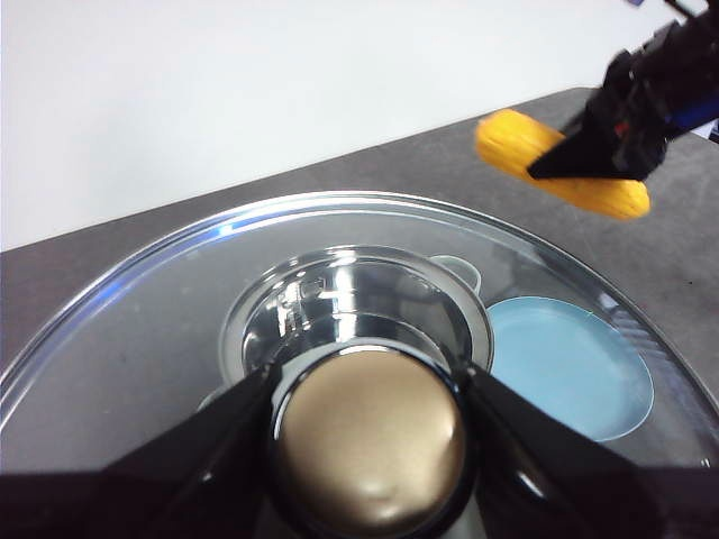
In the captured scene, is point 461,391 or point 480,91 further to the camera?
point 480,91

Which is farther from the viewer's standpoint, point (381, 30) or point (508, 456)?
point (381, 30)

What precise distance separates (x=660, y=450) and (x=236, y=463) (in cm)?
52.0

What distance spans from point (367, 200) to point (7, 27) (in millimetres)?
616

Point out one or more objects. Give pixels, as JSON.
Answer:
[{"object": "lid", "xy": [146, 326]}]

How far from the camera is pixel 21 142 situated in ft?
2.191

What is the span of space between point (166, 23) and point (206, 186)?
25.6 cm

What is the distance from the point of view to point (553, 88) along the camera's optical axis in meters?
1.111

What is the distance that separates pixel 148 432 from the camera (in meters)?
0.544

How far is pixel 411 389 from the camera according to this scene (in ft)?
0.337

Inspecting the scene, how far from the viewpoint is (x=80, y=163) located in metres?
0.720

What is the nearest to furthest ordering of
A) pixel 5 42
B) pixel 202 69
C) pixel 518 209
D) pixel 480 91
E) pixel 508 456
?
pixel 508 456
pixel 5 42
pixel 202 69
pixel 518 209
pixel 480 91

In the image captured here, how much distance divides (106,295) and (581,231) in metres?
0.720

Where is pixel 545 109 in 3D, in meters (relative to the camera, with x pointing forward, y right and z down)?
(1.074, 0.372, -0.337)

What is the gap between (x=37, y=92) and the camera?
0.644m

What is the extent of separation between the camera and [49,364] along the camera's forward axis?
6.92 inches

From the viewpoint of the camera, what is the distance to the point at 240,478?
9.8 cm

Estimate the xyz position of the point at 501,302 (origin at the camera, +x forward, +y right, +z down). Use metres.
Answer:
(0.636, 0.167, 0.041)
